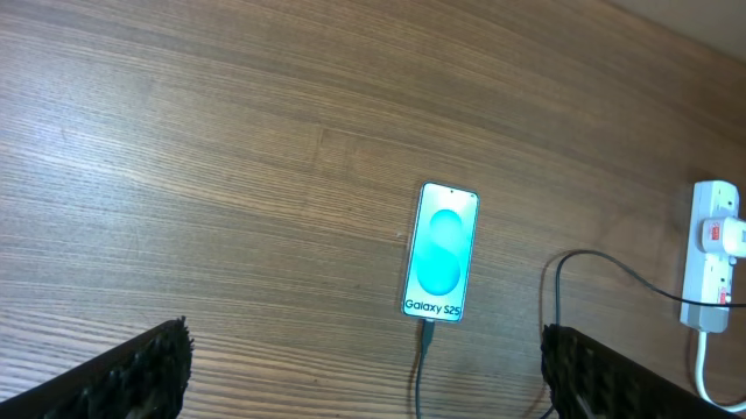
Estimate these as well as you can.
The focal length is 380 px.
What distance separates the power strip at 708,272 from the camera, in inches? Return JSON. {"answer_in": 19.9}
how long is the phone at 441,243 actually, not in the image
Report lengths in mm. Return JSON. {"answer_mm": 145}
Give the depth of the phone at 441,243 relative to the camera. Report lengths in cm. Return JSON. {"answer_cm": 41.5}
